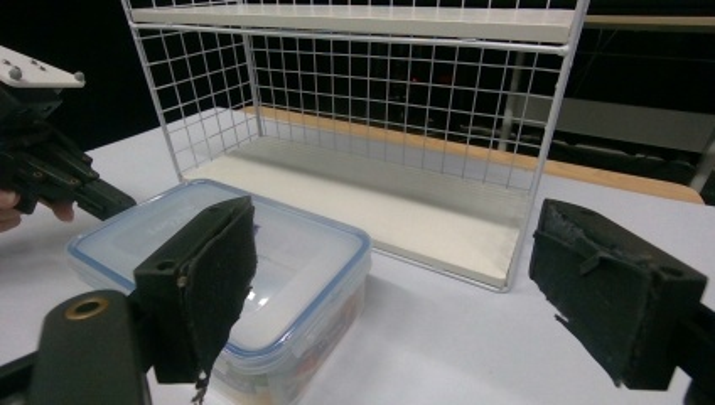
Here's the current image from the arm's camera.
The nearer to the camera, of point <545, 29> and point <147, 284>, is point <147, 284>.
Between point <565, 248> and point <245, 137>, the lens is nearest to point <565, 248>.
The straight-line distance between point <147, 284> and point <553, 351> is 0.270 m.
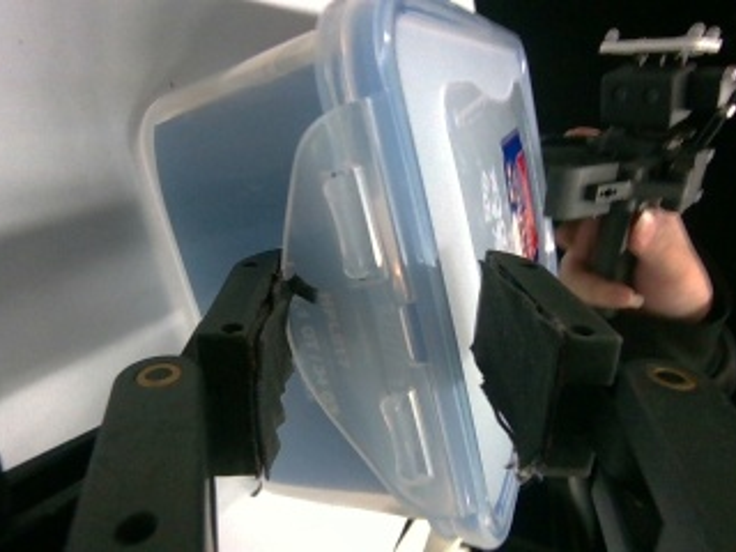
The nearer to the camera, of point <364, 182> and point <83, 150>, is point <364, 182>.
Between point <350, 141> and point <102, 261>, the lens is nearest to point <350, 141>.
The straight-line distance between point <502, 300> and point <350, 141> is 0.037 m.
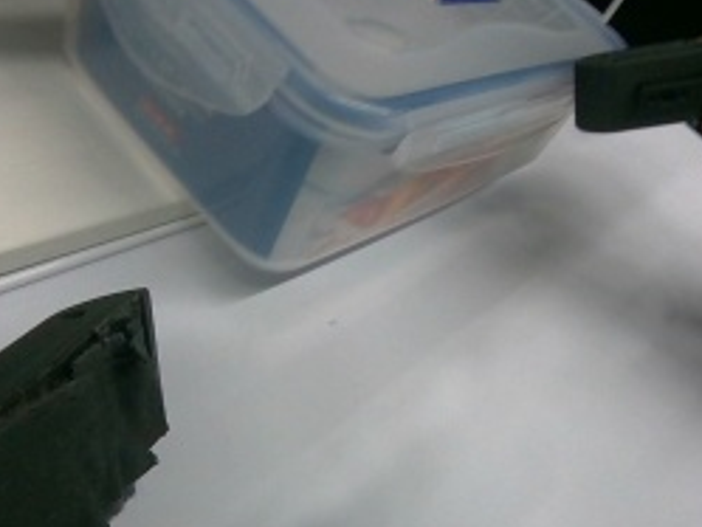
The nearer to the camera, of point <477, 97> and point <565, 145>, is point <477, 97>.
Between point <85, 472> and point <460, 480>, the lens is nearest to point <85, 472>.
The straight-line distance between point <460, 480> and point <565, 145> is 0.250 m.
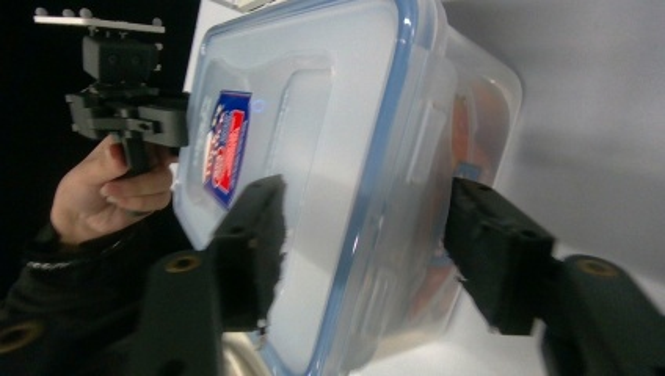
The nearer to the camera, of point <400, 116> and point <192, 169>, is point <400, 116>.
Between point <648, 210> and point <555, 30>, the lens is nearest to point <648, 210>.
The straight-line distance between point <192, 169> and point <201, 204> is 0.031 m.
